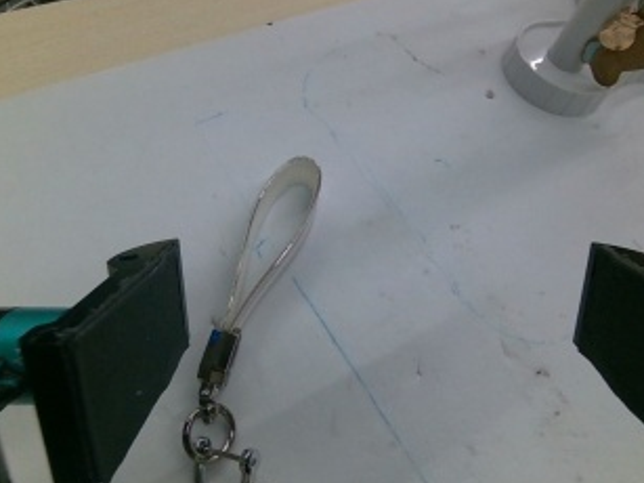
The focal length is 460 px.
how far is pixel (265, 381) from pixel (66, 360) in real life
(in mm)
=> Just about 101mm.
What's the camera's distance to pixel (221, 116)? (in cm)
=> About 20.8cm.
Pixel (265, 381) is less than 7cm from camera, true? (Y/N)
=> N.
